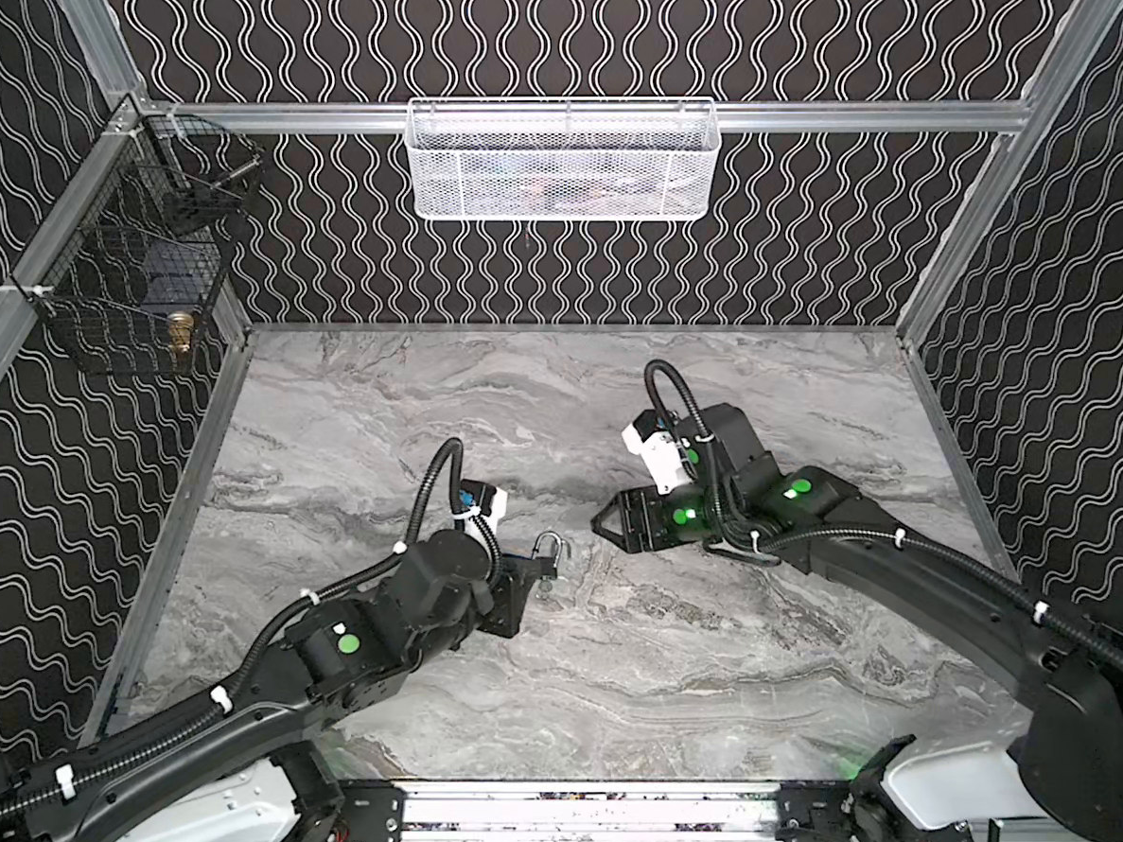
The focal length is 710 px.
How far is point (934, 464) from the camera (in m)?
1.053
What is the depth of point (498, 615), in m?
0.674
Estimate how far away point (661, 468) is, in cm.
74.2
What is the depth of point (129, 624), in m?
0.948
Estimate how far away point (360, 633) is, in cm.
55.5
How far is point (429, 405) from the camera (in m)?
1.126
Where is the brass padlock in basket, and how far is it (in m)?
(181, 323), 0.828 m
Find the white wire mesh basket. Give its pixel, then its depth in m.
(563, 148), 0.602 m
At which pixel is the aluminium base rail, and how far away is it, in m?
(445, 826), 0.770 m
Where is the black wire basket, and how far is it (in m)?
(156, 223), 1.015 m
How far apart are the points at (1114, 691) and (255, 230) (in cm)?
113.6
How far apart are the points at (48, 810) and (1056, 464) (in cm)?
109.0
